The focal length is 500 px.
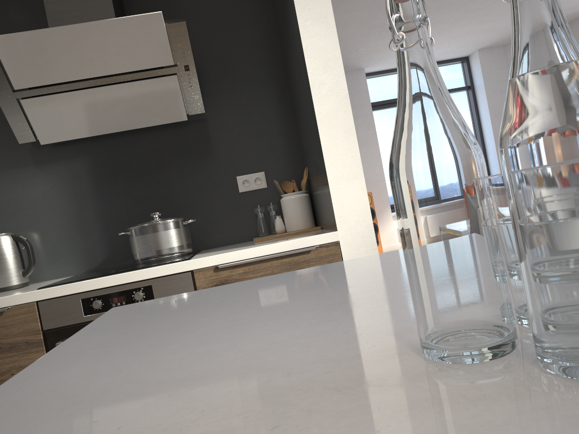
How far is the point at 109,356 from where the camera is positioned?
550mm

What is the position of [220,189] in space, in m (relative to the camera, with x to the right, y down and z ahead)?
(-0.35, -0.14, 2.58)

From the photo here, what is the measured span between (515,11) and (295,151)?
2350 millimetres

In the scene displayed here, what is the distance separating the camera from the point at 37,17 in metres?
2.50

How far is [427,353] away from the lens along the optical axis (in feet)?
1.13

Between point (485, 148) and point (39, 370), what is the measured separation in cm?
902

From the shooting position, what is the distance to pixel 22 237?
2.33 metres

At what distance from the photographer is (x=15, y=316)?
1.91 metres

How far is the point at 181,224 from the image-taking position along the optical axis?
2325mm

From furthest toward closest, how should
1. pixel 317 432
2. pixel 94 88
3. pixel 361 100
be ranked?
pixel 361 100, pixel 94 88, pixel 317 432

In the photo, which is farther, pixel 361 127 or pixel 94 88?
pixel 361 127

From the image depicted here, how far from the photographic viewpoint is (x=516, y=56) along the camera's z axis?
0.29 m

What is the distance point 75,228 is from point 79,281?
642 millimetres

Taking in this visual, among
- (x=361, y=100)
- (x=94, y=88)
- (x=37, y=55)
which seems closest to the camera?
(x=37, y=55)

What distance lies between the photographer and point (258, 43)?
261 centimetres

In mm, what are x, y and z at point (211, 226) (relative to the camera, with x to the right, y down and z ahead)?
(-400, 48, 2578)

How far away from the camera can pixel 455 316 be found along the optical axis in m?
0.32

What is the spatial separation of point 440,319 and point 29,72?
2.36 metres

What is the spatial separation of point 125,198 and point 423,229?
2.39 metres

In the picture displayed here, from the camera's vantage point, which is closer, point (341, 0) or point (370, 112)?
point (341, 0)

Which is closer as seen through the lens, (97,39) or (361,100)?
(97,39)

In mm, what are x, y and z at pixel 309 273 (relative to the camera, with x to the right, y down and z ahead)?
(36, 103, 921)

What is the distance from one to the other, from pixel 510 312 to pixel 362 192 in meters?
1.73
